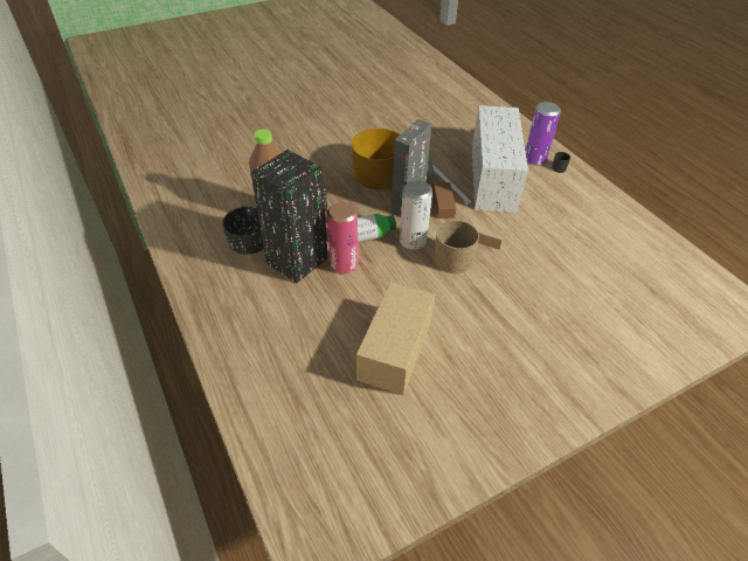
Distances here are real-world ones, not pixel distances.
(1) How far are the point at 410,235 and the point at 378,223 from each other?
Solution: 3 inches.
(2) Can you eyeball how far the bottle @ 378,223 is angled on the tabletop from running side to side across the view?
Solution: 18°.
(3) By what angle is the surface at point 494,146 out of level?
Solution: 0°.
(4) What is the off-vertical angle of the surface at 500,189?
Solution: 0°.
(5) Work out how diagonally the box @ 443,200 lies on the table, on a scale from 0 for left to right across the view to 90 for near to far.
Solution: 87°.
